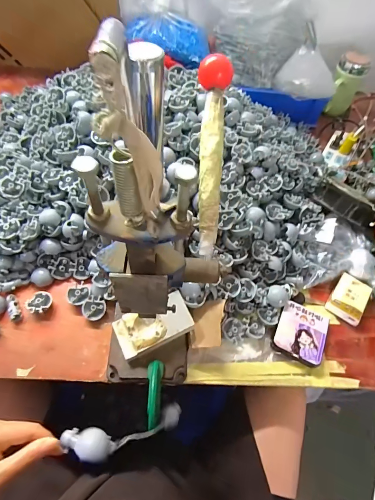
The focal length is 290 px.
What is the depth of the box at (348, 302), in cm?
48.9
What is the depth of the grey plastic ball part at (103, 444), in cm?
35.1
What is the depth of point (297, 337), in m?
0.45
